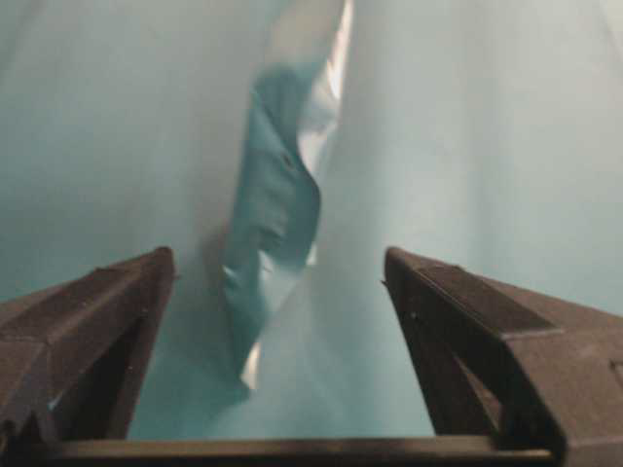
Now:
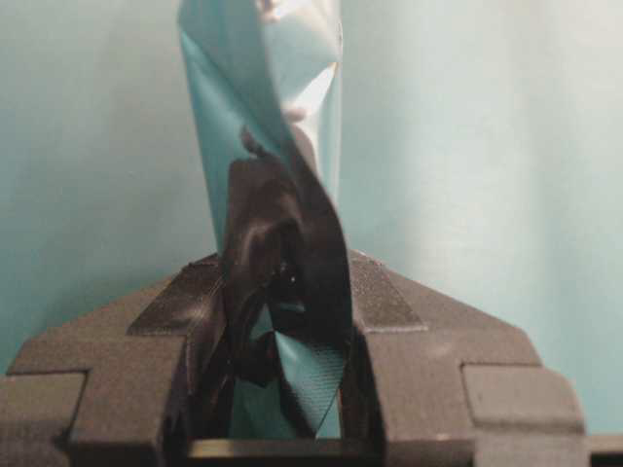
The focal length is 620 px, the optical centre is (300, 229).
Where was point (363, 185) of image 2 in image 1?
[331, 186]
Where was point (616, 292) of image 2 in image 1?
[503, 269]
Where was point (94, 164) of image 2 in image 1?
[143, 162]
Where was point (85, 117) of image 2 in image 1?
[137, 128]
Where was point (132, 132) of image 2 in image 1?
[171, 141]
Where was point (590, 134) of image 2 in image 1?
[494, 159]
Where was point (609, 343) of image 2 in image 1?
hidden
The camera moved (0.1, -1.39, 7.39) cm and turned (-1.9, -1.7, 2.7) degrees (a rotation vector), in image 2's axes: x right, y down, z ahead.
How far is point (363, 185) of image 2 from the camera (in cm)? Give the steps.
Same point in image 1: (331, 186)
Lens distortion: small
Without the rotation = (331, 186) rotated by (1.9, 1.7, -2.7) degrees = (347, 163)
Parallax in y = 163 - 185 = -22 px
Pixels from centre = 163 - 229 = -66 px
Depth = (focal length · move down - pixels from centre · move ahead) / parallax = (620 · (-1.39) - (-66) · 7.39) / (-22) = (-861.8 - (-487.74)) / (-22) = -374.06 / (-22) = 17.0 cm
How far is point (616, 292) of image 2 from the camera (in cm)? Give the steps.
Same point in image 1: (503, 269)
Lens distortion: small
Without the rotation = (503, 269) rotated by (1.9, 1.7, -2.7) degrees = (524, 239)
Parallax in x = 524 - 616 = -92 px
Pixels from centre = 524 - 300 = 224 px
Depth = (focal length · move right - pixels from centre · move ahead) / parallax = (620 · 0.1 - 224 · 7.39) / (-92) = (62 - 1655.36) / (-92) = -1593.36 / (-92) = 17.3 cm
